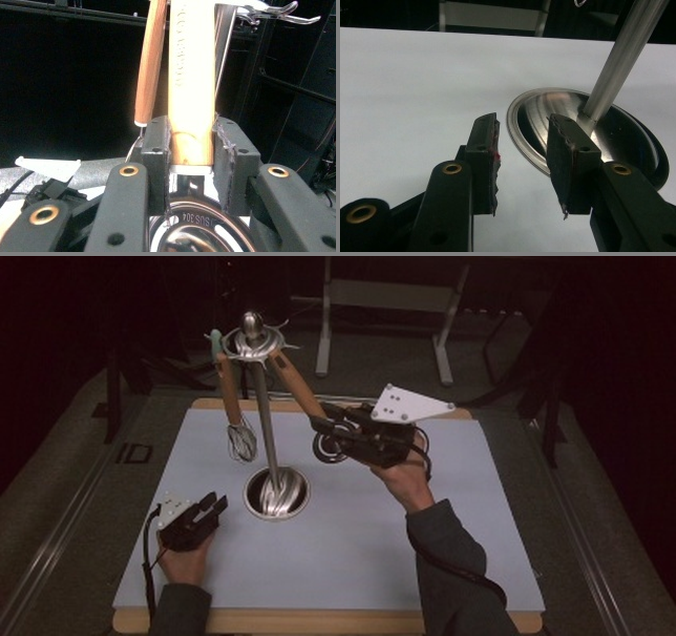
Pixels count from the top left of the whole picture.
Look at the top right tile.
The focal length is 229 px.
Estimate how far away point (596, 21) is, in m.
1.553
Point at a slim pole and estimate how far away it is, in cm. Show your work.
Location: (620, 58)
Edges: (608, 56), (631, 69)
Size in pixels = sqrt((631 - 608)^2 + (69 - 56)^2) = 26 px
Real size: about 1.9 cm
Depth = focal length * real size / size in pixels = 229 * 1.9 / 26 = 16.7 cm
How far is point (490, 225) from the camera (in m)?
0.131
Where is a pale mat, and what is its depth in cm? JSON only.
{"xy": [383, 105], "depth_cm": 19.9}
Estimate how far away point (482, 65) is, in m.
0.290
